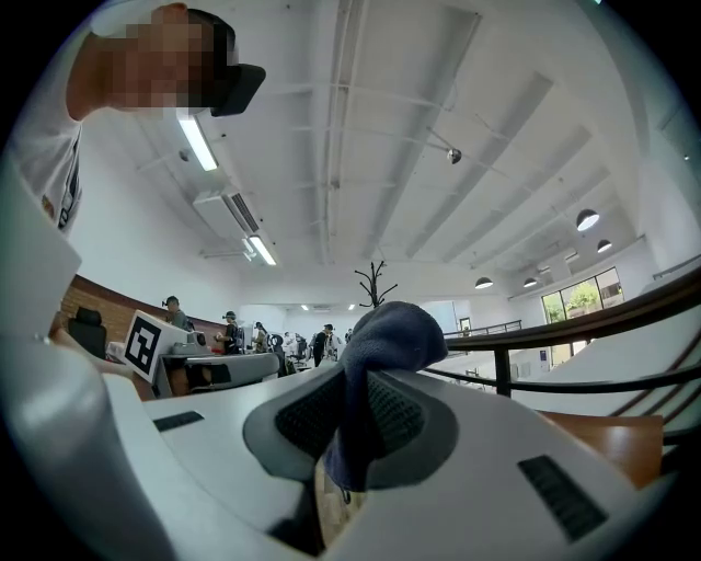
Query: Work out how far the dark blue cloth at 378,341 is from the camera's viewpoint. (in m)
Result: It's 0.101 metres away.
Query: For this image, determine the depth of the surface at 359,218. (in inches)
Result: 170.0 inches, roughly.
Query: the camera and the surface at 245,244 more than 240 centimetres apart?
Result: yes
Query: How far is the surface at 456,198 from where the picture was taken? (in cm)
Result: Maybe 366.1 centimetres.
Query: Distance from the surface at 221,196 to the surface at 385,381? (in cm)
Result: About 379.2 centimetres, straight-line.
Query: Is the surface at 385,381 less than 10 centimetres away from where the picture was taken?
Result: yes
